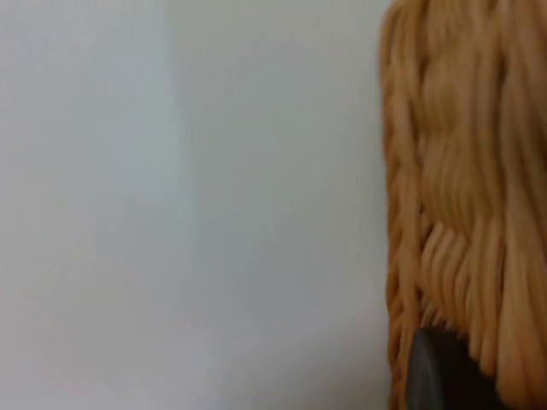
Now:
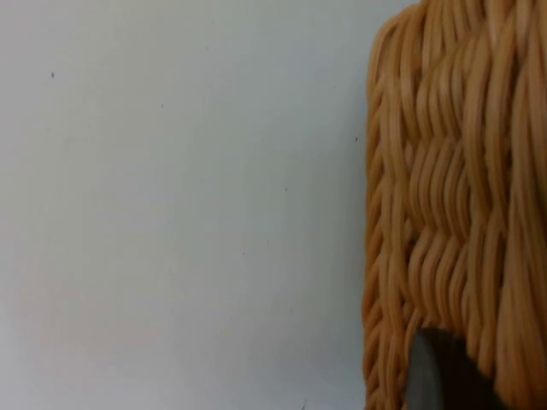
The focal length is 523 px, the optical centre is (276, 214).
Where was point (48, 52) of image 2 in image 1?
out of view
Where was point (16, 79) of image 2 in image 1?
out of view
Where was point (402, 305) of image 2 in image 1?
moved
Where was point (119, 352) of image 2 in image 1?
[162, 347]
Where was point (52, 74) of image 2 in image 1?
out of view
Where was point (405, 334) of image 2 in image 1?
moved
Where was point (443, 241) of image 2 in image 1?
moved
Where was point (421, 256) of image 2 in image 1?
moved
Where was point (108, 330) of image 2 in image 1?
[143, 318]
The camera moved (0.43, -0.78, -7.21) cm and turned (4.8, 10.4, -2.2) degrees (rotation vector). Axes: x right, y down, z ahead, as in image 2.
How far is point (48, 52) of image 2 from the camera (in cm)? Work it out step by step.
Same point in image 1: out of view, so can't triangulate
Depth by eye ~ 17.0 cm
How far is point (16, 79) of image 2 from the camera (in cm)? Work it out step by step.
Same point in image 1: out of view, so can't triangulate
Depth by eye ~ 16.6 cm
